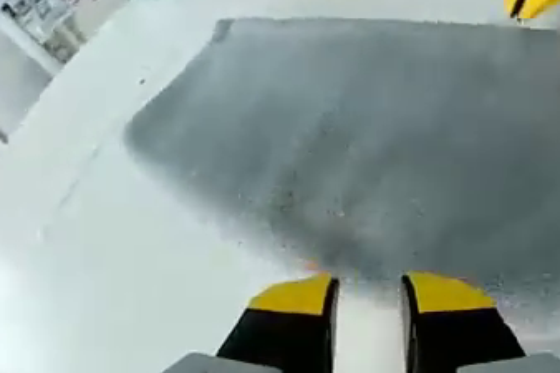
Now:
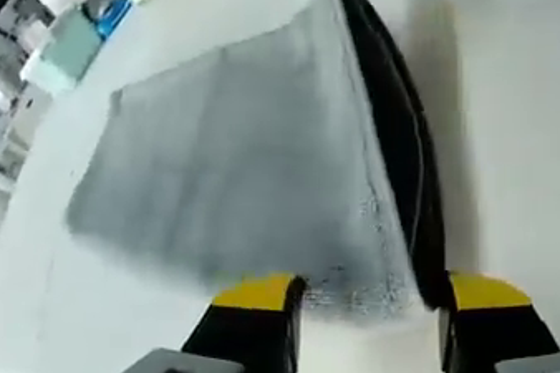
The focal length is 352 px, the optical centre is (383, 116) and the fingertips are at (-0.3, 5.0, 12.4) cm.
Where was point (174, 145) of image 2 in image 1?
[290, 96]
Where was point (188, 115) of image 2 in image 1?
[318, 75]
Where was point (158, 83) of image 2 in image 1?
[277, 28]
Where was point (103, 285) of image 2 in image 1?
[147, 211]
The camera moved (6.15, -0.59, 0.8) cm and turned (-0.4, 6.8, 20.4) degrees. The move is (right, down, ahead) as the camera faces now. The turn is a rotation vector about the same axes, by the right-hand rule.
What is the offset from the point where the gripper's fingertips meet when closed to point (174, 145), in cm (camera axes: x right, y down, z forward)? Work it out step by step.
Same point in image 1: (290, 96)
Lens distortion: too large to triangulate
Depth ≈ 21.4 cm
Right of the camera ≈ -14.5 cm
Down from the camera ≈ 2.0 cm
From the fingertips = (right, down, depth) − fingertips = (-14.5, 2.0, 21.4) − (-0.3, 5.0, 12.4) = (-14.2, -3.0, 9.0) cm
Between the fingers? no
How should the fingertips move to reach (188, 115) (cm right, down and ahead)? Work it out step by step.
Same point in image 1: (318, 75)
Lens distortion: too large to triangulate
Depth ≈ 22.6 cm
Right of the camera ≈ -14.1 cm
Down from the camera ≈ -0.1 cm
From the fingertips = (right, down, depth) − fingertips = (-14.1, -0.1, 22.6) − (-0.3, 5.0, 12.4) = (-13.8, -5.1, 10.2) cm
Between the fingers? no
